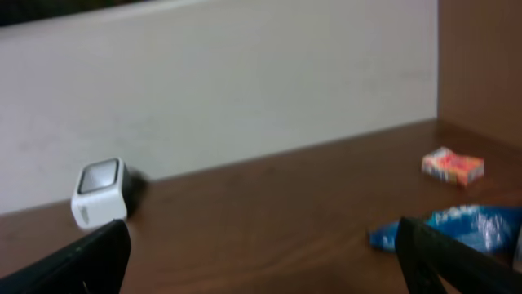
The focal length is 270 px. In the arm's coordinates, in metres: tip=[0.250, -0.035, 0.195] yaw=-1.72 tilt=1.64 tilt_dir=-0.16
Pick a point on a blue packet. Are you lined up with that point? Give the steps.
Blue packet: pixel (481, 225)
Spot straight below the gripper: below the picture
Gap right in the picture ≈ 0.224 m
Gap up in the picture ≈ 0.177 m
Picture right, in the arm's axes = (cos(yaw), sin(yaw)) = (cos(-1.72), sin(-1.72)) = (-0.149, -0.989)
Picture up, in the arm's axes = (-sin(yaw), cos(yaw)) = (0.989, -0.149)
Move = gap right * picture right + gap up * picture up = 0.224 * (-0.149, -0.989) + 0.177 * (0.989, -0.149) = (0.142, -0.248) m
New position = tip + move = (0.250, -0.035) + (0.142, -0.248) = (0.392, -0.283) m
Distance to move = sqrt(0.142^2 + (-0.248)^2) = 0.286 m
Lined up (within 0.02 m)? 0.286 >= 0.02, so no
